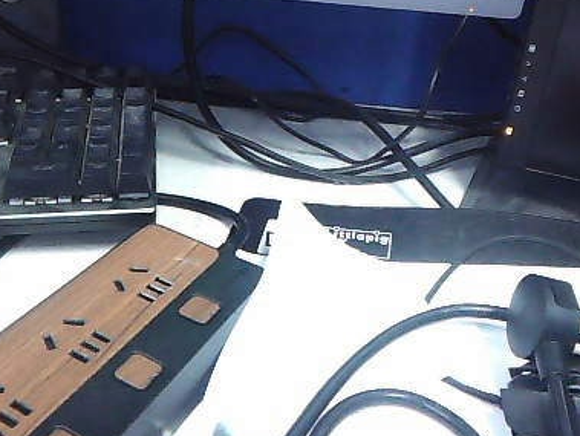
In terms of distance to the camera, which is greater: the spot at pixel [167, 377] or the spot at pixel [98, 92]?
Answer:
The spot at pixel [98, 92].
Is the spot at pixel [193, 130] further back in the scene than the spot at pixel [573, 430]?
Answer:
Yes.
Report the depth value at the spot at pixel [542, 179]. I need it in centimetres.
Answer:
44 cm.
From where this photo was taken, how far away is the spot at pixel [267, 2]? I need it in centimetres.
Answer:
52 cm.
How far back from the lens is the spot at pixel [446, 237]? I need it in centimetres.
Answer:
41 cm.
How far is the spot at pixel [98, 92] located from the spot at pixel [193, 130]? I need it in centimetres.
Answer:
10 cm.
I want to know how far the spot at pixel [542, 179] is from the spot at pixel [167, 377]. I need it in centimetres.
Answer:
28 cm.
